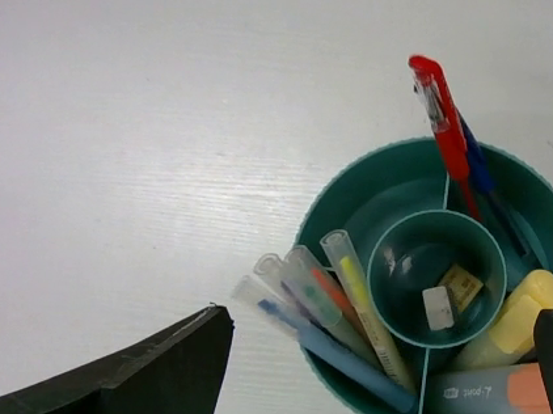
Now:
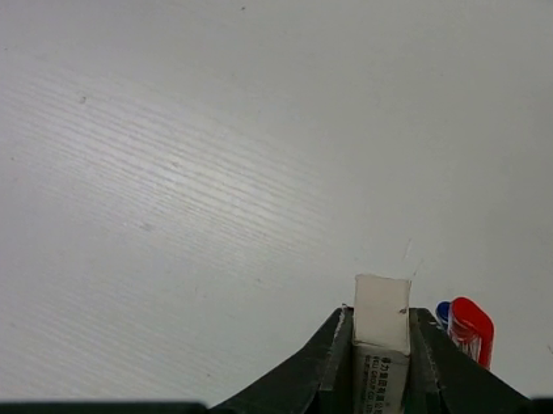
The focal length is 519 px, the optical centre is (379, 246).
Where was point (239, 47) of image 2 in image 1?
[240, 2]
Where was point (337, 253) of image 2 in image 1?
[361, 125]
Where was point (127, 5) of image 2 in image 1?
[153, 3]
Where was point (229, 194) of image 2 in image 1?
[269, 110]
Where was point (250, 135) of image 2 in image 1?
[270, 63]
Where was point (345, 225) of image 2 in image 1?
[360, 103]
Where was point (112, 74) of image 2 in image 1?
[159, 56]
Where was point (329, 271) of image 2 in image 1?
[359, 140]
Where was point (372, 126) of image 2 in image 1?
[358, 23]
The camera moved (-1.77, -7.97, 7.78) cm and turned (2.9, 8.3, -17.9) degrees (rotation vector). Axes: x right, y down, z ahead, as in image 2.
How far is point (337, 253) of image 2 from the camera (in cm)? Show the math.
In image 1: (361, 125)
Lens distortion: small
Corrected for the turn = (361, 125) rotated by (-2.9, -8.3, 17.9) degrees = (321, 140)
Parallax in y = 140 − 253 = -113 px
Pixels from centre = 140 − 246 = -106 px
Depth = (focal length × move down − pixels from centre × move ahead) ÷ parallax = (519 × (-7.97) − (-106) × 7.78) ÷ (-113) = (-4136.43 − (-824.68)) ÷ (-113) = -3311.75 ÷ (-113) = 29.3 cm
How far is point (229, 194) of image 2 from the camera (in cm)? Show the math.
In image 1: (269, 110)
Lens distortion: small
Corrected for the turn = (269, 110) rotated by (-2.9, -8.3, 17.9) degrees = (236, 94)
Parallax in y = 94 − 194 = -100 px
Pixels from centre = 94 − 246 = -152 px
Depth = (focal length × move down − pixels from centre × move ahead) ÷ parallax = (519 × (-7.97) − (-152) × 7.78) ÷ (-100) = (-4136.43 − (-1182.56)) ÷ (-100) = -2953.87 ÷ (-100) = 29.5 cm
